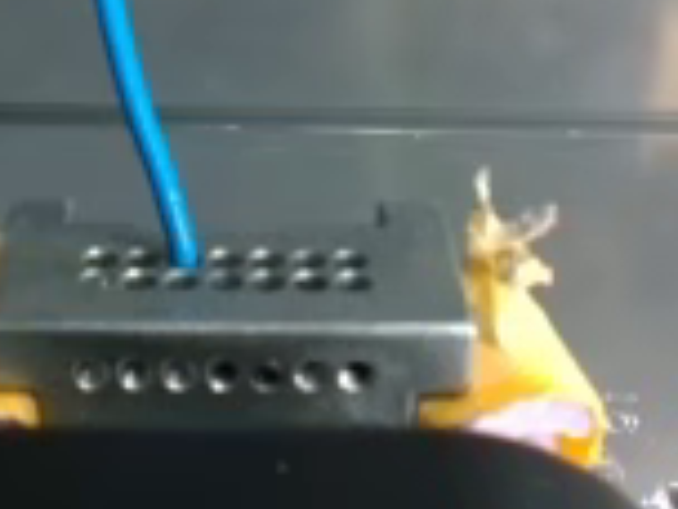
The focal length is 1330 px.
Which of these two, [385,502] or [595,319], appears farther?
[595,319]

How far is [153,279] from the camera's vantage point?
0.394 feet

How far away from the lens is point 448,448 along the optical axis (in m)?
0.09

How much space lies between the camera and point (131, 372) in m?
0.12

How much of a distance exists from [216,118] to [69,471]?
183 millimetres

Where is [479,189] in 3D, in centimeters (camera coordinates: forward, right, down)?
(24.9, 2.6, -1.2)

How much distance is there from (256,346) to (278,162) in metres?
0.15

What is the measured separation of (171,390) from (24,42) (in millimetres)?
170

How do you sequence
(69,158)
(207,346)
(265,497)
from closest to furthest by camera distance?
(265,497), (207,346), (69,158)

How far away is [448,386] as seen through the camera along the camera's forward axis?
4.59 inches

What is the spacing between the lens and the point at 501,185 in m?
0.25

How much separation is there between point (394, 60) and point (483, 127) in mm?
20

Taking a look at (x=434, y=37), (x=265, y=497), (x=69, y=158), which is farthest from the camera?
(x=69, y=158)

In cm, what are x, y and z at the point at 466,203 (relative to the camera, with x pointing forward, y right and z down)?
(25.2, 2.4, -1.0)

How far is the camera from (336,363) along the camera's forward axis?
115 mm

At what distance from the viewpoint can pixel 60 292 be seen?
4.64 inches

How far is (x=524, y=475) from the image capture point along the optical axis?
0.09 m

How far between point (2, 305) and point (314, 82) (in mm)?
145

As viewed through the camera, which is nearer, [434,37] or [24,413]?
[24,413]

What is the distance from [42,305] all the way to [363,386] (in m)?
0.03

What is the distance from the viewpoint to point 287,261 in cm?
12.4

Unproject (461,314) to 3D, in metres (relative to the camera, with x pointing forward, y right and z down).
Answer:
(0.116, 0.010, 0.005)

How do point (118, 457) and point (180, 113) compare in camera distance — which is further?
point (180, 113)
